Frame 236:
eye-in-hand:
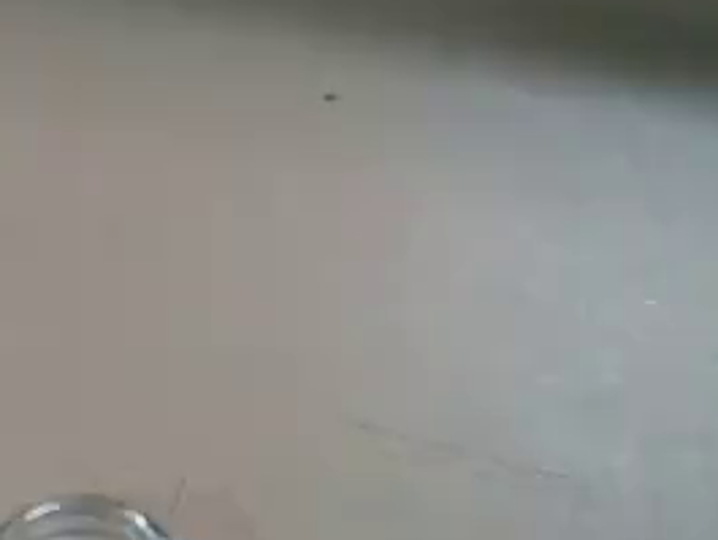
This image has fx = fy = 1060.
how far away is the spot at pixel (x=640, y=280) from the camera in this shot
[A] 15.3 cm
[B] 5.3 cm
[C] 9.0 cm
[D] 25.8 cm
D
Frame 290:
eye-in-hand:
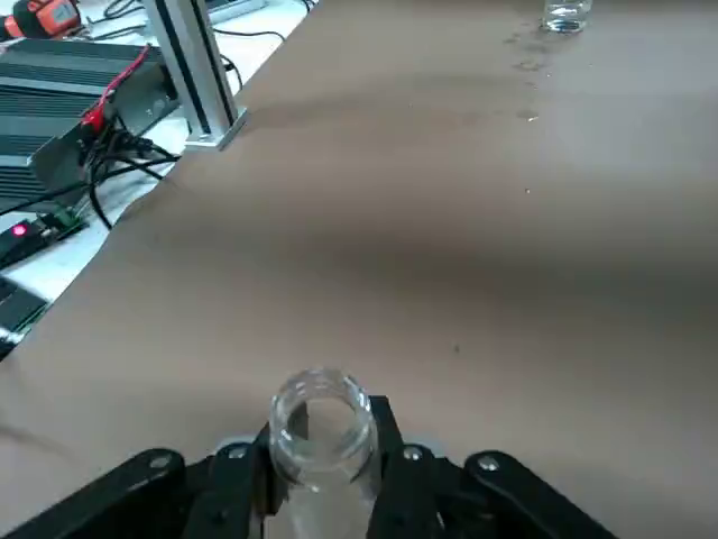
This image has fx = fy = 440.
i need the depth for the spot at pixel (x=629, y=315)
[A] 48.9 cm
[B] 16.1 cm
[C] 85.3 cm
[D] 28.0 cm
D
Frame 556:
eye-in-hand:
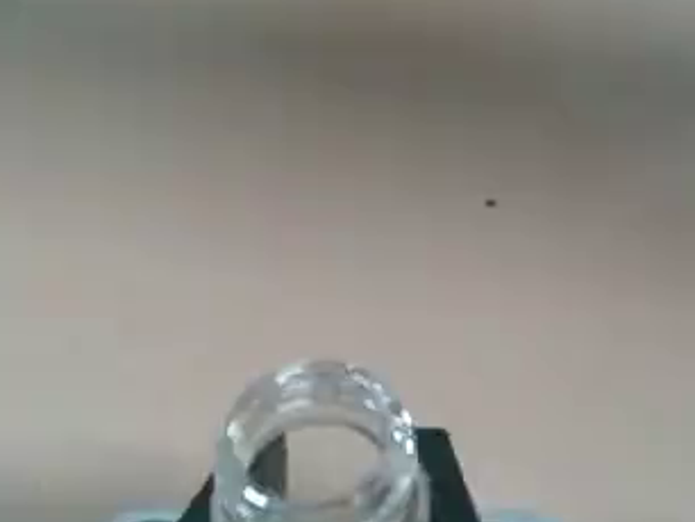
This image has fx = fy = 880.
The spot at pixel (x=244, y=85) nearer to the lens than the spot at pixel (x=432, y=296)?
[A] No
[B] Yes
A
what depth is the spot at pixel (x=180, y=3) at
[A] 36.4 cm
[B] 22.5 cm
A
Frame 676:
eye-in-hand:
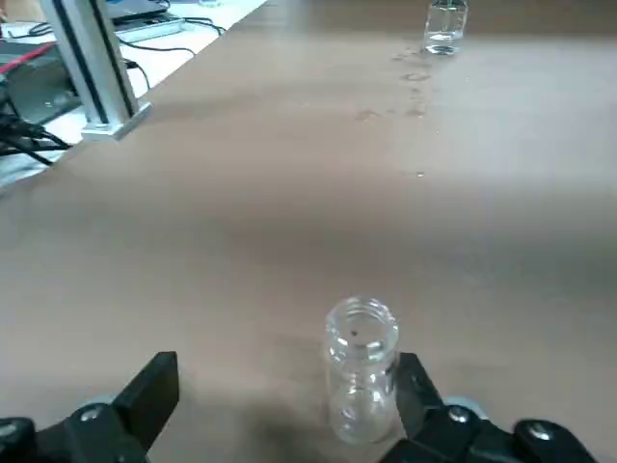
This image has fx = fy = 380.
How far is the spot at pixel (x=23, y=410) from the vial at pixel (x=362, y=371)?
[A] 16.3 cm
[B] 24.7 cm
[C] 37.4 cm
A
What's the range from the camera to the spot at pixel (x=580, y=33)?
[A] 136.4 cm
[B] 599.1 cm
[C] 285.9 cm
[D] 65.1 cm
D
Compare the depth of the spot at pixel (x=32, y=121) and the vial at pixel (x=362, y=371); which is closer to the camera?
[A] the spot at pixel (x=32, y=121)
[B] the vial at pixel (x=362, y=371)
B
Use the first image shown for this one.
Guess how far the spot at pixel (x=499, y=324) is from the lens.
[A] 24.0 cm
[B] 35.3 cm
A
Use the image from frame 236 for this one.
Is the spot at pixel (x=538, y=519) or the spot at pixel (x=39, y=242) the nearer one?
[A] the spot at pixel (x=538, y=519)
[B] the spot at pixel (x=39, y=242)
A
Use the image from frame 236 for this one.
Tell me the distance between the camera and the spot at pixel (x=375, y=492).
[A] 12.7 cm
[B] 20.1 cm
B
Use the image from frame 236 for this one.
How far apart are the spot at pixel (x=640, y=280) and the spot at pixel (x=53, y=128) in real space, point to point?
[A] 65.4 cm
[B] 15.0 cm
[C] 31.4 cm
B
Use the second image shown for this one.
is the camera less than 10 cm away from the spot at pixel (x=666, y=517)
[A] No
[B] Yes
A
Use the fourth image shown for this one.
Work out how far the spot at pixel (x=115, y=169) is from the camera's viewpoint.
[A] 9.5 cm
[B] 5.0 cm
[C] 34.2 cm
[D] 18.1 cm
C
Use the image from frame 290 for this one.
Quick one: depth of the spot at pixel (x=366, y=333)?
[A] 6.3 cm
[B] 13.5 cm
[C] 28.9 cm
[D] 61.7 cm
C
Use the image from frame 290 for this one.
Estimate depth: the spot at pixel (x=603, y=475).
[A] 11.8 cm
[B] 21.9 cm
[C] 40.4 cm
B
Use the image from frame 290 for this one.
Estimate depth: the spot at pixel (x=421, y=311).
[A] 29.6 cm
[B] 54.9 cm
A
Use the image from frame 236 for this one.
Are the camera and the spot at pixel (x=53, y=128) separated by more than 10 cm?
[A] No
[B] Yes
B
